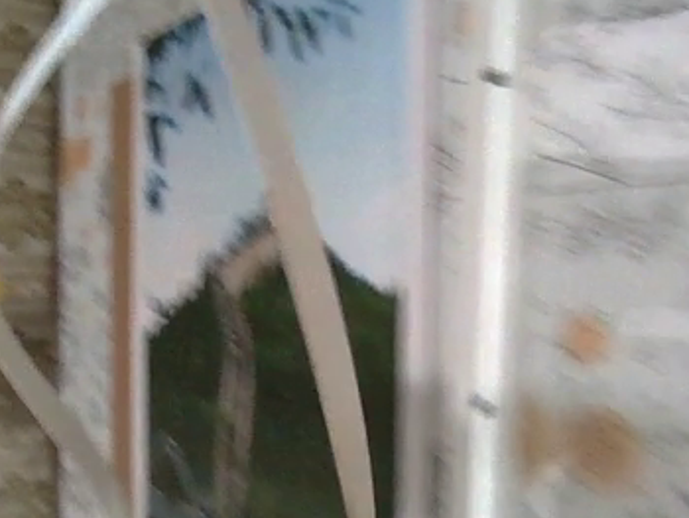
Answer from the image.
Question: Point x=182, y=325 to point x=146, y=166, how far? I need it in inches. Digits only.
Answer: 4.7

Question: How far off is point x=182, y=325 from whoever took this picture? I need it in inches. Digits only.
Answer: 19.4

Question: Quick one: point x=132, y=515 nearer the lens than point x=491, y=164? Answer yes or no.
Answer: No

Question: What's the range from the camera to point x=593, y=129? I need it in inches. Digits only.
Answer: 10.1

Question: What's the camera's distance to point x=146, y=166? I need it in inches. Digits only.
Answer: 21.0

Question: Point x=373, y=93 or point x=552, y=138, which one's closer?
Answer: point x=552, y=138

